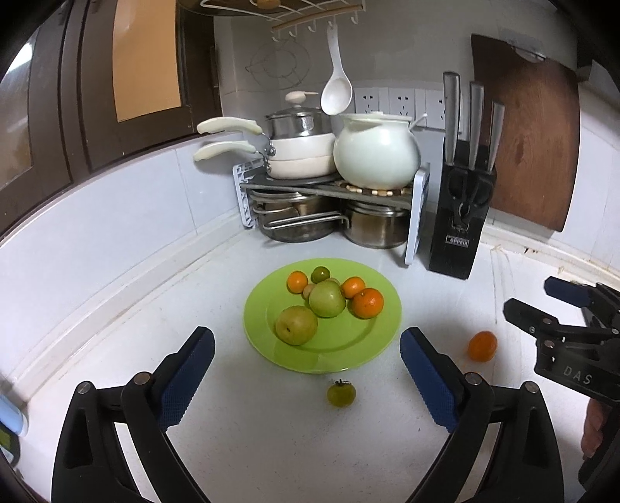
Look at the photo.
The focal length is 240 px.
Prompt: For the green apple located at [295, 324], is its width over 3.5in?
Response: No.

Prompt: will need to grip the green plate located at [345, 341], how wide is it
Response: 8.4in.

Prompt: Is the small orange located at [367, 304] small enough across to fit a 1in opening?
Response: No.

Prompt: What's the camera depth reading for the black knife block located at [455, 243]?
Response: 13.5in.

